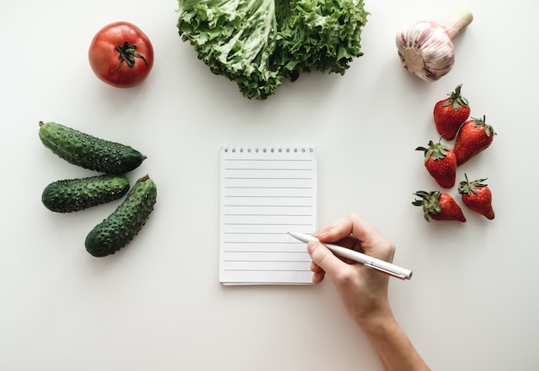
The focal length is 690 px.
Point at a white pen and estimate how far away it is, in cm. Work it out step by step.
Pixel: (360, 257)
Endpoints: (289, 231), (411, 276)
Span in the image = √((411 − 289)² + (276 − 231)²) = 130 px
Physical span ≈ 13.0 cm
Distance = focal length × physical span / span in the image = 690 × 13.0 / 130 = 69.0 cm
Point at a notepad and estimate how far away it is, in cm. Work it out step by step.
Pixel: (266, 213)
Endpoints: (261, 284), (273, 148)
Span in the image = √((273 − 261)² + (284 − 148)²) = 137 px
Physical span ≈ 15.2 cm
Distance = focal length × physical span / span in the image = 690 × 15.2 / 137 = 76.6 cm
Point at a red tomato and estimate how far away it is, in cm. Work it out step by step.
Pixel: (120, 54)
Endpoints: (102, 28), (141, 82)
Span in the image = √((141 − 102)² + (82 − 28)²) = 67 px
Physical span ≈ 7.1 cm
Distance = focal length × physical span / span in the image = 690 × 7.1 / 67 = 73.1 cm
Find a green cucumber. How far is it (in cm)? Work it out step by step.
Pixel: (89, 150)
Endpoints: (40, 133), (139, 165)
Span in the image = √((139 − 40)² + (165 − 133)²) = 104 px
Physical span ≈ 11.3 cm
Distance = focal length × physical span / span in the image = 690 × 11.3 / 104 = 75.0 cm
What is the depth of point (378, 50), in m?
0.786
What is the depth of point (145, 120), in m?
0.785
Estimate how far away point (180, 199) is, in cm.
78.1
